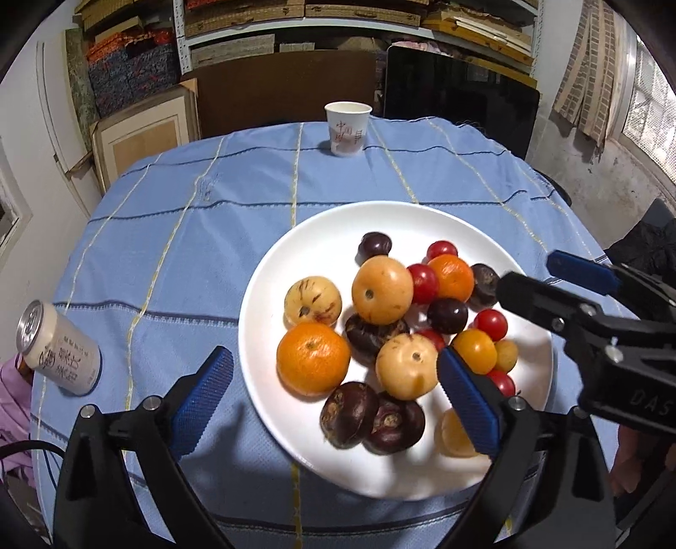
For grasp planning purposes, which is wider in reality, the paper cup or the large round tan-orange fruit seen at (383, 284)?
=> the paper cup
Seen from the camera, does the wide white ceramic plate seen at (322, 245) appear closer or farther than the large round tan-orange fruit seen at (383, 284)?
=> farther
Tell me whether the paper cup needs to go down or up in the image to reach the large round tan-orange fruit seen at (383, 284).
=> down
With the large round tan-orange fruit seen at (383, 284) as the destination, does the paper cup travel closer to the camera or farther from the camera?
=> closer
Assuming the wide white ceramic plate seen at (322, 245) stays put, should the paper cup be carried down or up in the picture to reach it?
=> down
